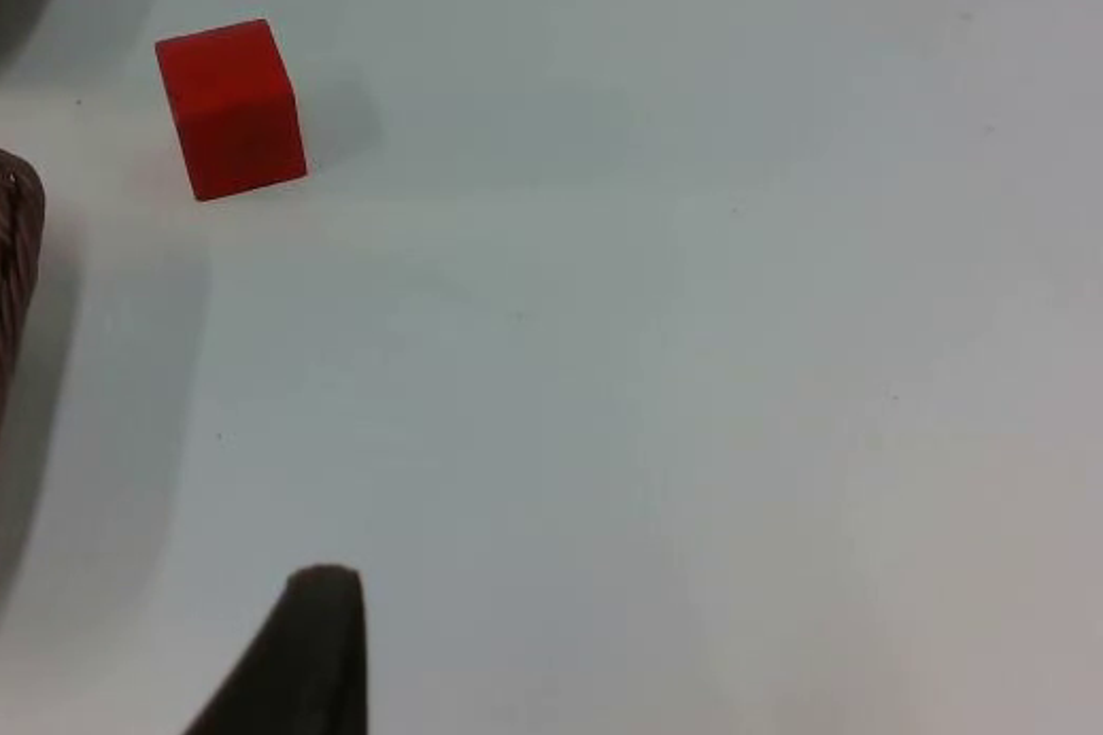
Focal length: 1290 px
The red cube — how wide is it in reality, in centimetres?
~4.8 cm
Quick one: depth of the red cube, in centimetres?
~51.4 cm
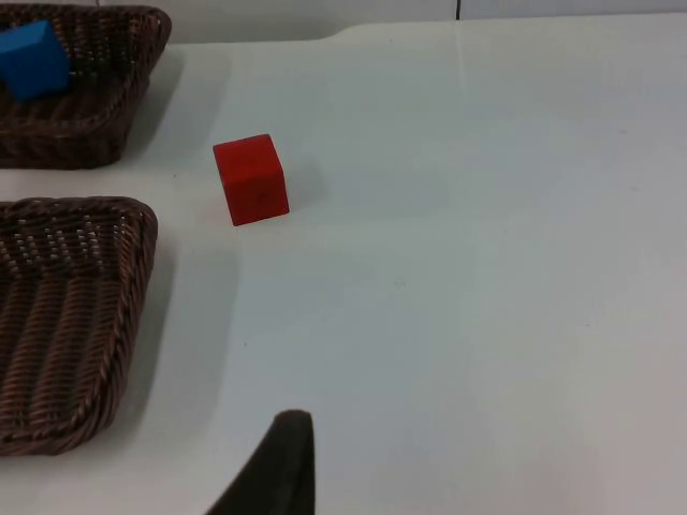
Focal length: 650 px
Quick one: depth of the red cube at (251, 174), in centimetres?
~51.4 cm
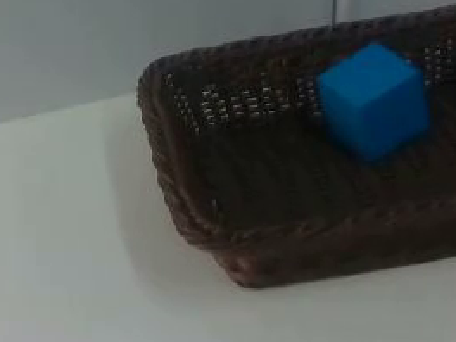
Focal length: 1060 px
Quick one: depth of the blue cube, in centimetres?
~68.3 cm
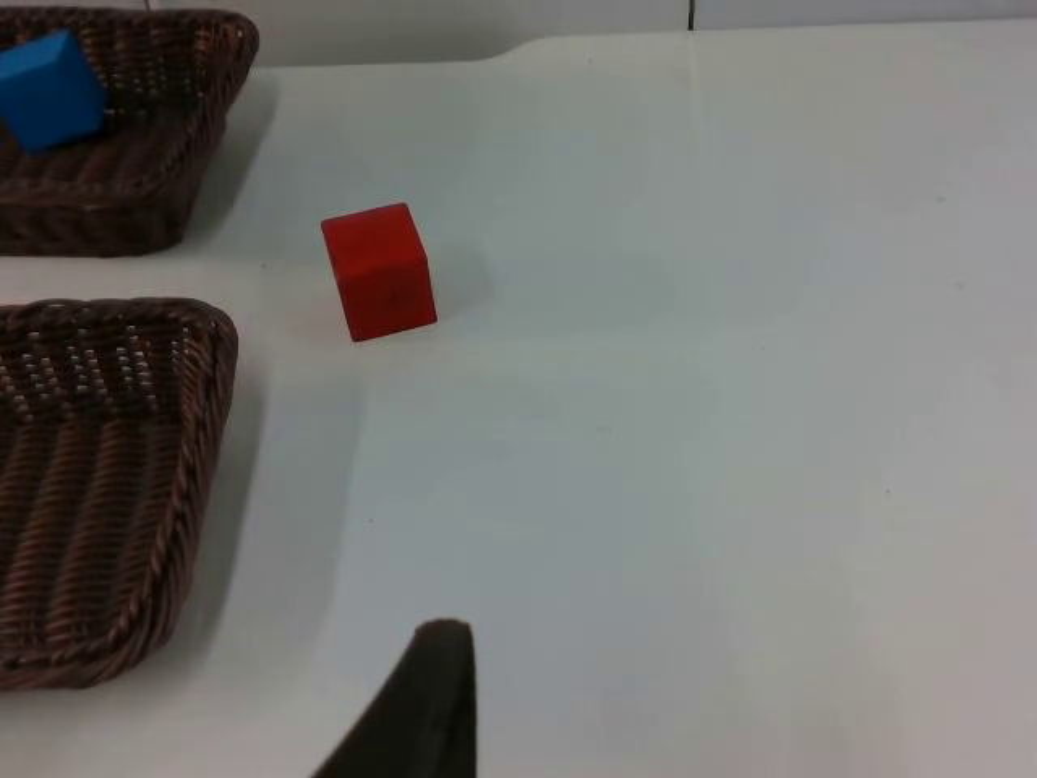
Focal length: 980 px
Quick one: depth of the blue cube at (52, 96), in centimetres?
~62.0 cm
